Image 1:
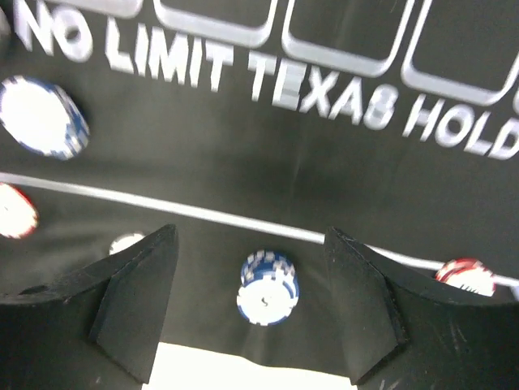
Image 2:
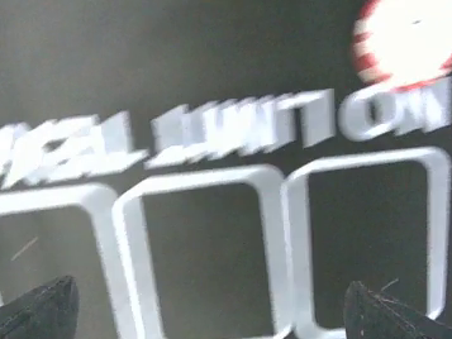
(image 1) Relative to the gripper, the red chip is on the left.
